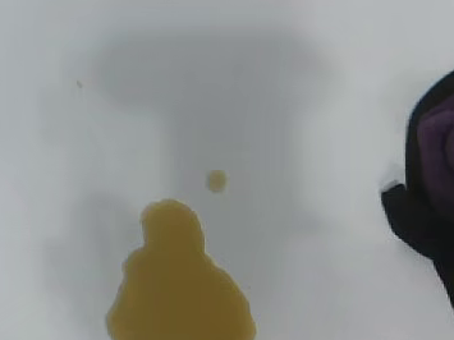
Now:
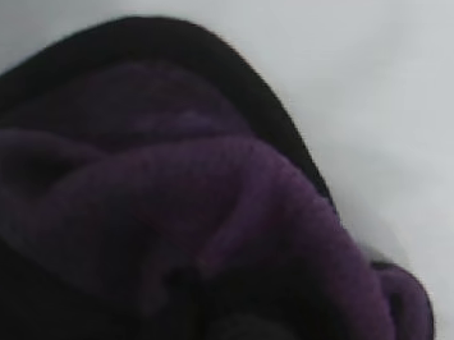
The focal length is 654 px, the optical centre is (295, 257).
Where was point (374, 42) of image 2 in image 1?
[301, 50]
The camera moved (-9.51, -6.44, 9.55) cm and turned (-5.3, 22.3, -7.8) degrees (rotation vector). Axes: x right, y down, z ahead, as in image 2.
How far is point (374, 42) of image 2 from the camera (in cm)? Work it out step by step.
Same point in image 1: (301, 50)
Lens distortion: small
Corrected for the turn = (301, 50) rotated by (5.3, -22.3, 7.8) degrees = (67, -52)
Shift in x = 67 − 374 = -307 px
Pixels from centre = 67 − 295 = -228 px
Depth = (focal length × move right − pixels from centre × move ahead) / shift = (654 × (-9.51) − (-228) × 9.55) / (-307) = (-6219.54 − (-2177.4)) / (-307) = -4042.14 / (-307) = 13.2 cm
